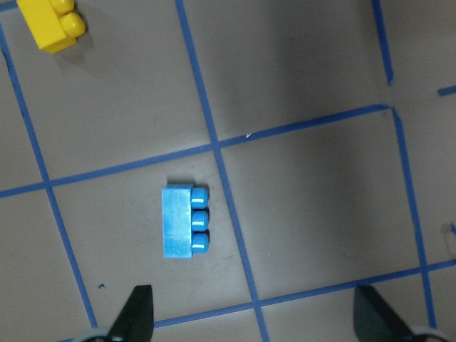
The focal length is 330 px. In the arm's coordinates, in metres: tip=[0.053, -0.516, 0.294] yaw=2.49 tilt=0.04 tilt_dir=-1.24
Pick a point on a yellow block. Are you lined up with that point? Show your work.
Yellow block: at (55, 26)
Going straight down, the gripper lands at: (247, 194)
Offset right in the picture ≈ -0.231 m
Offset up in the picture ≈ 0.217 m
Picture right, in the arm's axes = (cos(yaw), sin(yaw)) = (cos(2.49), sin(2.49)) = (-0.795, 0.606)
Picture up, in the arm's axes = (-sin(yaw), cos(yaw)) = (-0.606, -0.795)
Move = offset right × picture right + offset up × picture up = -0.231 × (-0.795, 0.606) + 0.217 × (-0.606, -0.795) = (0.052, -0.313) m
New position = tip + move = (0.053, -0.516) + (0.052, -0.313) = (0.105, -0.829) m
Distance to move = √(0.052² + (-0.313)²) = 0.317 m
Lined up (within 0.02 m)? 0.317 ≥ 0.02, so no
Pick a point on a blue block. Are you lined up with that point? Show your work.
Blue block: at (184, 201)
Going straight down, the gripper lands at: (247, 194)
Offset right in the picture ≈ -0.082 m
Offset up in the picture ≈ -0.002 m
Picture right, in the arm's axes = (cos(yaw), sin(yaw)) = (cos(2.49), sin(2.49)) = (-0.795, 0.606)
Picture up, in the arm's axes = (-sin(yaw), cos(yaw)) = (-0.606, -0.795)
Move = offset right × picture right + offset up × picture up = -0.082 × (-0.795, 0.606) + (-0.002) × (-0.606, -0.795) = (0.066, -0.048) m
New position = tip + move = (0.053, -0.516) + (0.066, -0.048) = (0.119, -0.564) m
Distance to move = √(0.066² + (-0.048)²) = 0.082 m
Lined up (within 0.02 m)? 0.082 ≥ 0.02, so no
